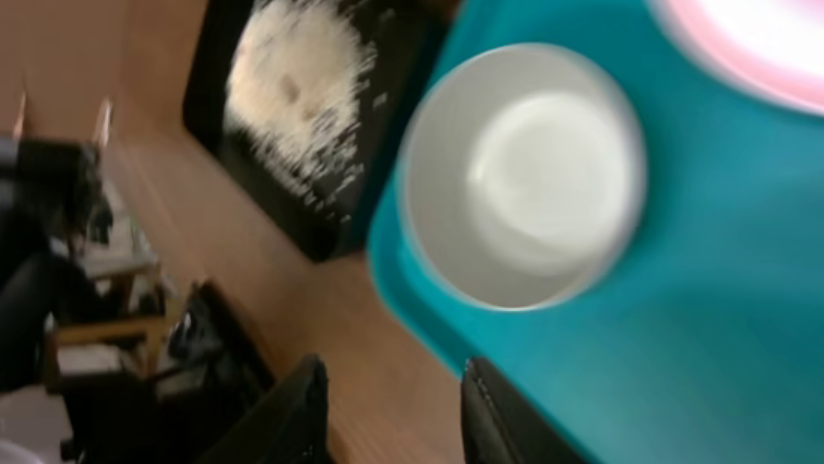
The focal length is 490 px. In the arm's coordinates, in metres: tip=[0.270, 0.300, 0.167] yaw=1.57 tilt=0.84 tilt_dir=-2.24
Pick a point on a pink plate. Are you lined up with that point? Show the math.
Pink plate: pixel (764, 0)
Spot straight below the gripper: (638, 297)
Offset right in the image ≈ 0.051 m
Offset up in the image ≈ 0.119 m
Image right, in the arm's axes = (cos(yaw), sin(yaw)) = (cos(1.57), sin(1.57)) = (0.001, 1.000)
Image up, in the arm's axes = (-sin(yaw), cos(yaw)) = (-1.000, 0.001)
Move = offset right × image right + offset up × image up = 0.051 × (0.001, 1.000) + 0.119 × (-1.000, 0.001) = (-0.119, 0.051) m
Goal = tip + move = (0.270, 0.300) + (-0.119, 0.051) = (0.151, 0.351) m
Distance to move = √((-0.119)² + 0.051²) = 0.129 m
Lined up (within 0.02 m)? 0.129 ≥ 0.02, so no
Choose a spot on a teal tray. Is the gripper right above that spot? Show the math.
Teal tray: pixel (698, 368)
Spot straight below the gripper: (638, 297)
Offset right in the image ≈ 0.023 m
Offset up in the image ≈ -0.028 m
Image right, in the arm's axes = (cos(yaw), sin(yaw)) = (cos(1.57), sin(1.57)) = (0.001, 1.000)
Image up, in the arm's axes = (-sin(yaw), cos(yaw)) = (-1.000, 0.001)
Move = offset right × image right + offset up × image up = 0.023 × (0.001, 1.000) + (-0.028) × (-1.000, 0.001) = (0.028, 0.023) m
Goal = tip + move = (0.270, 0.300) + (0.028, 0.023) = (0.298, 0.323) m
Distance to move = √(0.028² + 0.023²) = 0.036 m
Lined up (within 0.02 m)? 0.036 ≥ 0.02, so no
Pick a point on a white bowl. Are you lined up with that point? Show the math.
White bowl: pixel (521, 203)
Spot straight below the gripper: (638, 297)
Offset right in the image ≈ -0.057 m
Offset up in the image ≈ 0.045 m
Image right, in the arm's axes = (cos(yaw), sin(yaw)) = (cos(1.57), sin(1.57)) = (0.001, 1.000)
Image up, in the arm's axes = (-sin(yaw), cos(yaw)) = (-1.000, 0.001)
Move = offset right × image right + offset up × image up = -0.057 × (0.001, 1.000) + 0.045 × (-1.000, 0.001) = (-0.045, -0.057) m
Goal = tip + move = (0.270, 0.300) + (-0.045, -0.057) = (0.225, 0.243) m
Distance to move = √((-0.045)² + (-0.057)²) = 0.073 m
Lined up (within 0.02 m)? 0.073 ≥ 0.02, so no
